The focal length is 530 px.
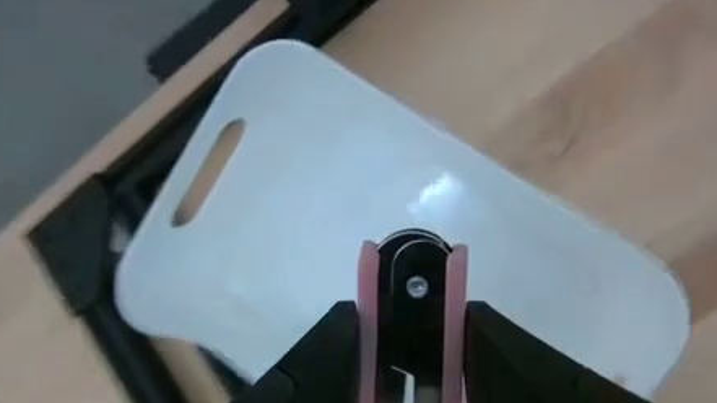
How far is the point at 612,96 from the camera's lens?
254 mm

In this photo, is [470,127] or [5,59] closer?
[470,127]

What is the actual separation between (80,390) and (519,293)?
27.2 cm

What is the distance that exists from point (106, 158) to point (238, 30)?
0.352 ft

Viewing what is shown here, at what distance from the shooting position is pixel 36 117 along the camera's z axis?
142.2cm

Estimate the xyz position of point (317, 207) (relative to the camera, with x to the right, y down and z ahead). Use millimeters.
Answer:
(-22, 3, 285)

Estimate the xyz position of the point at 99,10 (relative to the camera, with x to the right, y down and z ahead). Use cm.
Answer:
(-66.1, -48.7, 138.5)

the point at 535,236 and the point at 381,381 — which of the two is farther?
the point at 535,236

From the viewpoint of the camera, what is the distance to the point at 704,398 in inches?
9.25

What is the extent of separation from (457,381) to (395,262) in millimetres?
26

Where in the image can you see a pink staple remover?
(407, 366)

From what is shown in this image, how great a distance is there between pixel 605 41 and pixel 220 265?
8.77 inches

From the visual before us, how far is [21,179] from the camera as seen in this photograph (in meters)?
1.425

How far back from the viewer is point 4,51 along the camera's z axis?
57.66 inches

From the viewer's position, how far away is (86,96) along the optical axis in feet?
4.531

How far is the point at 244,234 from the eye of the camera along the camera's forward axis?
0.287 m

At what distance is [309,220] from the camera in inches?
11.25

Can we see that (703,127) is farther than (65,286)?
No
